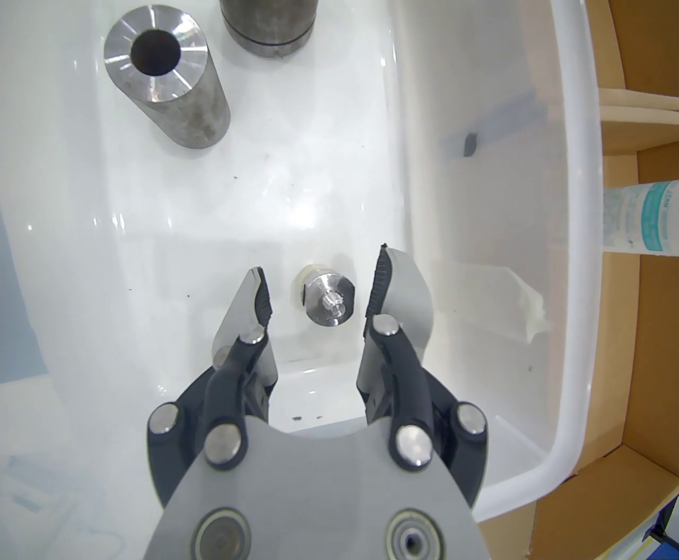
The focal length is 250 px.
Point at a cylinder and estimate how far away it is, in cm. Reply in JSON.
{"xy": [156, 53], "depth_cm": 9.2}
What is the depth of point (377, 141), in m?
0.156
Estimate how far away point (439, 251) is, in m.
0.144
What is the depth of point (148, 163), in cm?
13.4
